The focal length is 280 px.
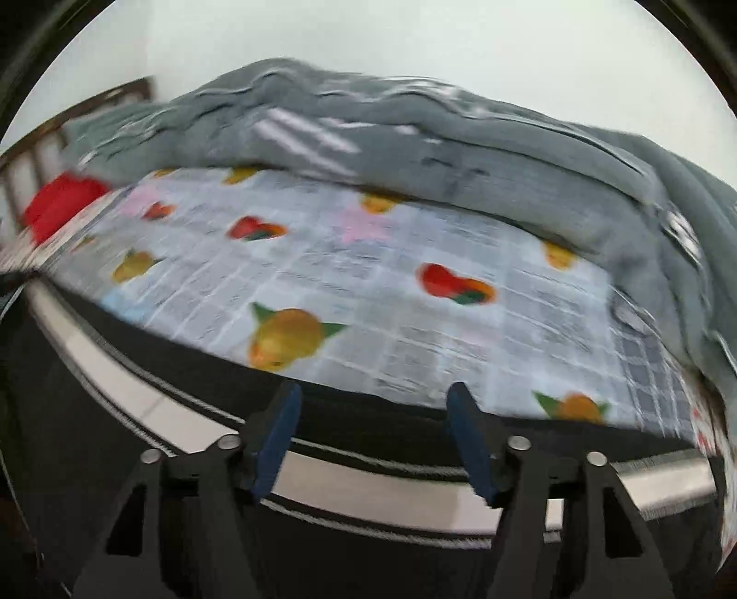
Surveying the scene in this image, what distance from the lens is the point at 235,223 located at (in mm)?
324

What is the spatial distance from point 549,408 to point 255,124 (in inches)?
19.20

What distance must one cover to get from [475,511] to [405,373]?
0.348 feet

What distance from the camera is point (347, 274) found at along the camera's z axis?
268 millimetres

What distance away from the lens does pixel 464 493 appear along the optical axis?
0.436ft

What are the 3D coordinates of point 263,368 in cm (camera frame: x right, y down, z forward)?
(-7.8, 3.9, 19.0)

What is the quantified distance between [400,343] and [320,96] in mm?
361

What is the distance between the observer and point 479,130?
256mm

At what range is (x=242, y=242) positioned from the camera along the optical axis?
29.6 centimetres

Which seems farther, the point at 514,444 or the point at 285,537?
the point at 285,537

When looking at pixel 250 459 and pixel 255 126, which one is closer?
pixel 250 459

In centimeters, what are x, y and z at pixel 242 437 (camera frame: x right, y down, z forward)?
(-4.1, 3.8, 7.5)

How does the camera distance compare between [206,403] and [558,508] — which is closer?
[558,508]

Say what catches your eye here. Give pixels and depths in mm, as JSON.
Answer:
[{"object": "pants", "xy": [368, 543], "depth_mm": 107}]

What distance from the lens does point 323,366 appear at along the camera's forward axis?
196mm

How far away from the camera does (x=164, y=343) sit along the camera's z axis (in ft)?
0.612

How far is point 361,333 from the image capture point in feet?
0.718

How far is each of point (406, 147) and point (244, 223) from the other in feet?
0.718
